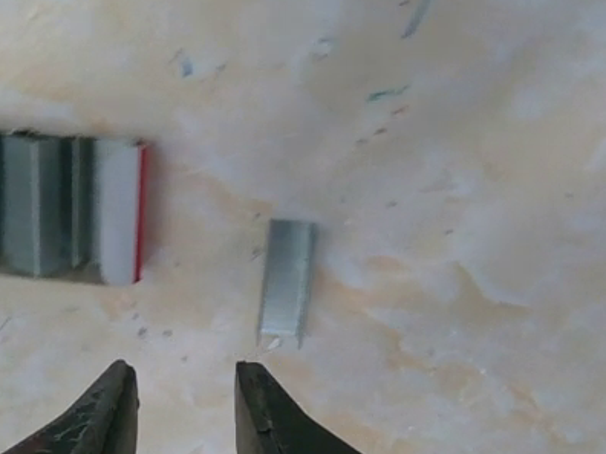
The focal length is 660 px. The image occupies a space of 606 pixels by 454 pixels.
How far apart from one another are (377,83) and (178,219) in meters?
0.063

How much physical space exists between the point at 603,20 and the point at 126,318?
0.481 ft

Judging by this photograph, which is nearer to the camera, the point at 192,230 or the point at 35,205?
the point at 35,205

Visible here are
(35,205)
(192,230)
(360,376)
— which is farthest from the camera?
(360,376)

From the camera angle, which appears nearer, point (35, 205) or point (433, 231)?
point (35, 205)

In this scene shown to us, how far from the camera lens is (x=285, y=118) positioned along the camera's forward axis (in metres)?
0.176

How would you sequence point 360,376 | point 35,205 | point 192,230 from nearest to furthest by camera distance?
point 35,205 → point 192,230 → point 360,376

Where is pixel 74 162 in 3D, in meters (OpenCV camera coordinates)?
(-0.058, -0.016, 0.163)

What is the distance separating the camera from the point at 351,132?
0.587ft

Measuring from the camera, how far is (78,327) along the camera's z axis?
7.48 inches

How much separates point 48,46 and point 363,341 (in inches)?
4.74

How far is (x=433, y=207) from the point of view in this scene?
0.618 feet

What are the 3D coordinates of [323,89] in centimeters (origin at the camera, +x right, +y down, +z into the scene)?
(0.5, -3.5, 17.4)

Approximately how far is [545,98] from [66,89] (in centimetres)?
12.2

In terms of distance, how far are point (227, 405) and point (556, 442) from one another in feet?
0.349

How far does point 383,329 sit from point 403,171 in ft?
0.156

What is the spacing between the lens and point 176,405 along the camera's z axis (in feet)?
0.663

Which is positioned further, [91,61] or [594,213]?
[594,213]

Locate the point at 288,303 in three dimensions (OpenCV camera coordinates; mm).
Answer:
(-5, 22, 194)

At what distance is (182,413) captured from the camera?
0.668ft

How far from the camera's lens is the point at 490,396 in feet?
0.694

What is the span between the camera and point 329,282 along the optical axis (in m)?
0.193

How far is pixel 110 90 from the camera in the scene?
0.553 feet
